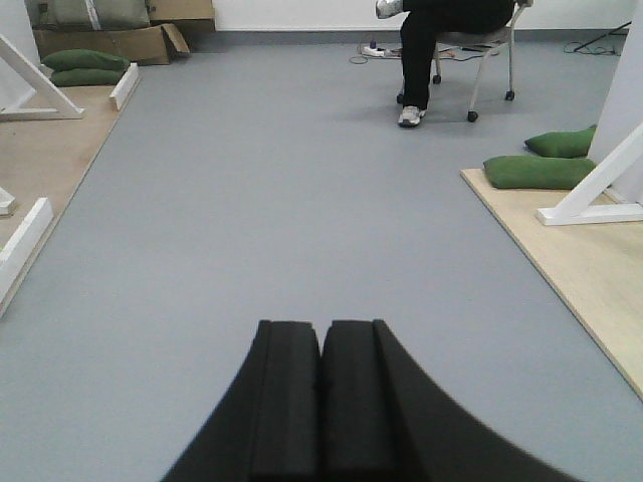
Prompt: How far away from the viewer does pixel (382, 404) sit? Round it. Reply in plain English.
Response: Pixel (382, 404) is at a depth of 11cm.

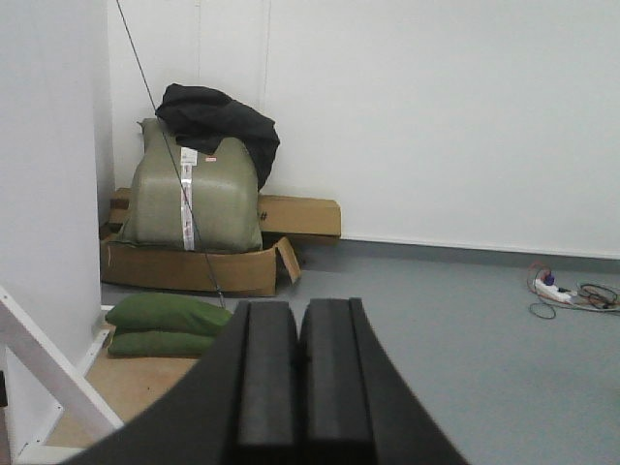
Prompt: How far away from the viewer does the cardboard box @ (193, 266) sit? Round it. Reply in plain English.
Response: The cardboard box @ (193, 266) is at a depth of 221cm.

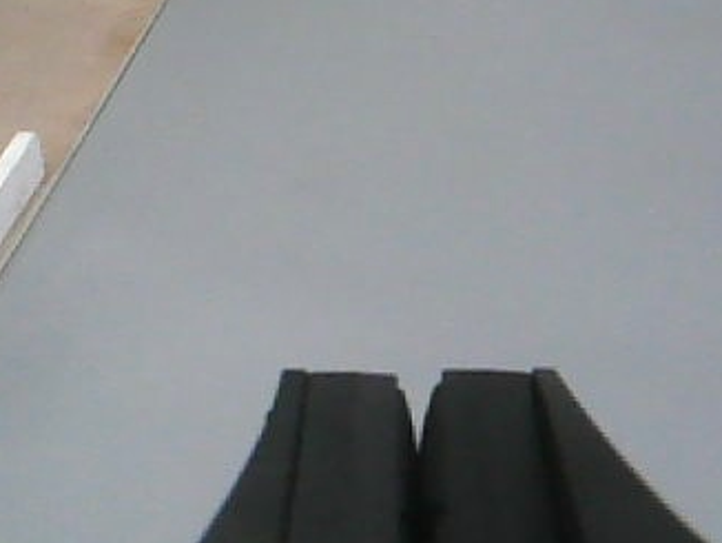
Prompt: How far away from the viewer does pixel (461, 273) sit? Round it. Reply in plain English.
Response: Pixel (461, 273) is at a depth of 158cm.

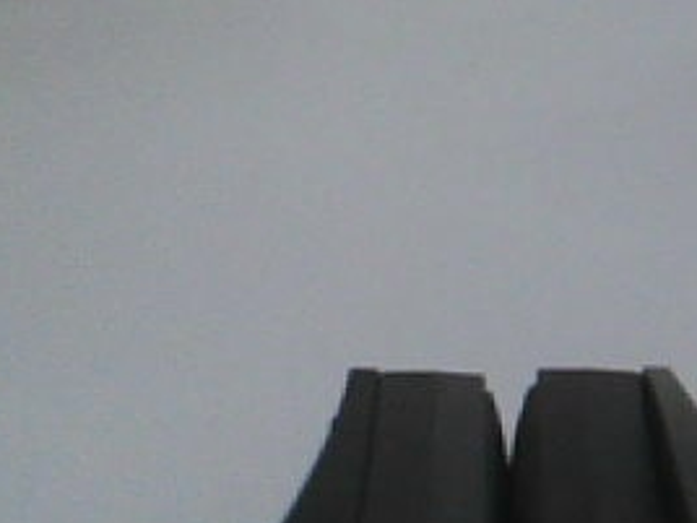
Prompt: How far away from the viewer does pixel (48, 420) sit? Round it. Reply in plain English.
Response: Pixel (48, 420) is at a depth of 142cm.

